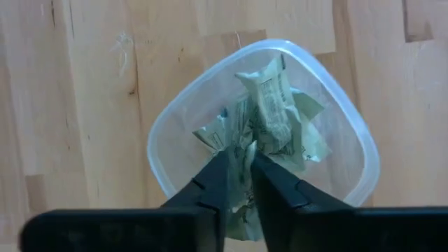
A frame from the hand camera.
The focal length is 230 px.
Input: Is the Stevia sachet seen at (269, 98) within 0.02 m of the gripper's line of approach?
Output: no
